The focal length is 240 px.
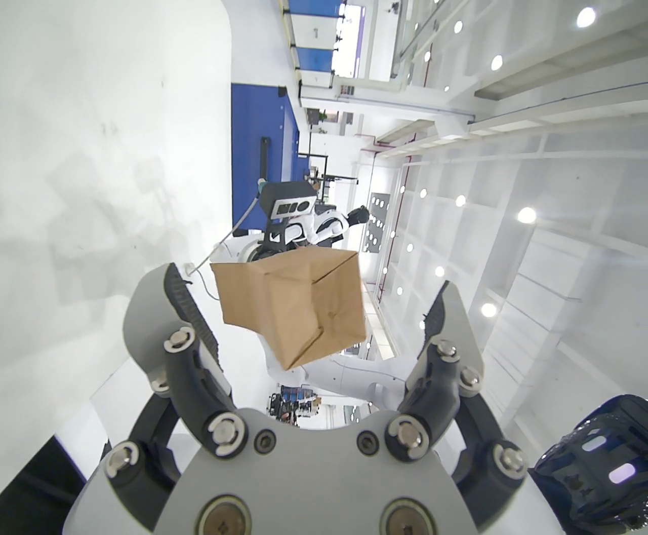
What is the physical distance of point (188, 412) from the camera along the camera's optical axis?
0.210ft

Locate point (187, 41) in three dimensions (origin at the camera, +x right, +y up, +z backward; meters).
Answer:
(-0.213, 0.383, -0.371)

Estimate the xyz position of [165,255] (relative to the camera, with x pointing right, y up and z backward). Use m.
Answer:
(-0.245, 0.031, -0.388)

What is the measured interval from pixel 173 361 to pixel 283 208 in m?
0.239

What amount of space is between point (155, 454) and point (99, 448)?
0.934 meters

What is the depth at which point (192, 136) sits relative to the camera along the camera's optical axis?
0.431m

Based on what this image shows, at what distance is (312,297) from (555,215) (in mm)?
5555

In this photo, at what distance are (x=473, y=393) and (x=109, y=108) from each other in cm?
39.4

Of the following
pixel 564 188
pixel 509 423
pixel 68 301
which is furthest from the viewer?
pixel 509 423

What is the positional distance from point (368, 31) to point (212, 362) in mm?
7414

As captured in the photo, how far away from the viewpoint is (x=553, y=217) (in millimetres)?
3883

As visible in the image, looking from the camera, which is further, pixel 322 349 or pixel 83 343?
pixel 83 343

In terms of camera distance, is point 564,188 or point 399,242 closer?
point 564,188

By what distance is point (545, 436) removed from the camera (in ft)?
11.805

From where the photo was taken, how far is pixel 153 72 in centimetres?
30.8

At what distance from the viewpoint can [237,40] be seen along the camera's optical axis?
6.974ft

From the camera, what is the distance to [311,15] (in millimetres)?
3631

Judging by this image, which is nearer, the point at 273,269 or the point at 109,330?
the point at 273,269

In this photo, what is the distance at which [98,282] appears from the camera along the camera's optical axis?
0.261m

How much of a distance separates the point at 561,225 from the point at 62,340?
5656mm

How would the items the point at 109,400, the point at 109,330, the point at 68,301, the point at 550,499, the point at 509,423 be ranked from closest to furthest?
1. the point at 68,301
2. the point at 109,330
3. the point at 550,499
4. the point at 109,400
5. the point at 509,423

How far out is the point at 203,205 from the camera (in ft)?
1.660

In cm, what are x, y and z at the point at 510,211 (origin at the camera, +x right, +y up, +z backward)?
(378.4, 122.8, -455.0)
